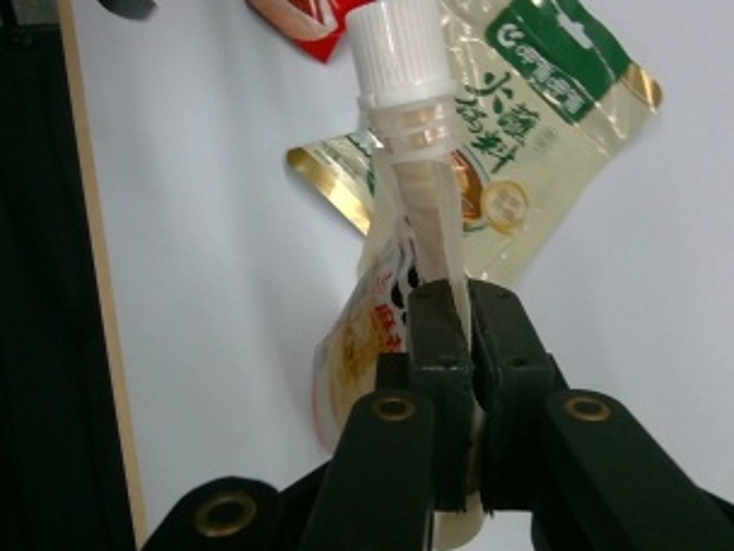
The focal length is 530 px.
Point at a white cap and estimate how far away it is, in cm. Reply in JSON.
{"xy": [399, 51], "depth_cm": 9.4}
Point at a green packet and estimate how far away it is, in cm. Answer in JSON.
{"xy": [556, 100], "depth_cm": 29.5}
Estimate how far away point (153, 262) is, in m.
0.246
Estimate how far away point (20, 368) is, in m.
0.261
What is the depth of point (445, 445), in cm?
8.2
